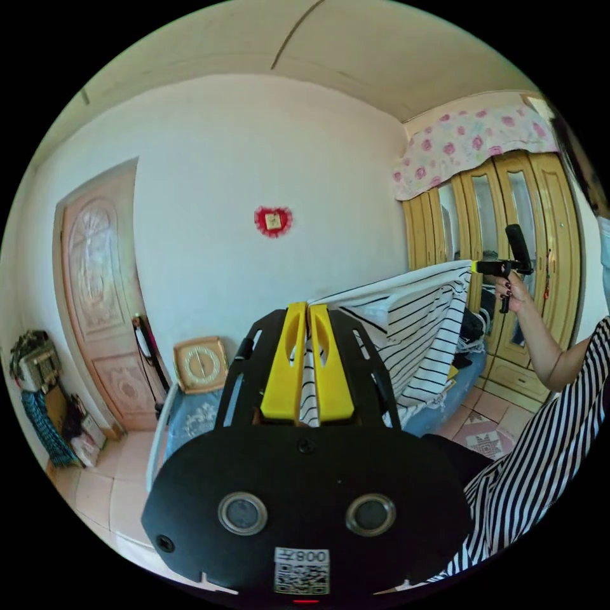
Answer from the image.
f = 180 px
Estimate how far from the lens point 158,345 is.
around 131.4 cm
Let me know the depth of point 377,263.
around 221.0 cm
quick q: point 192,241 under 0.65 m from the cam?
no
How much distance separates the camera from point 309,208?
around 161.0 cm
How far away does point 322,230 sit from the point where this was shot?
around 174.1 cm
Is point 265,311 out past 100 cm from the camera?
yes
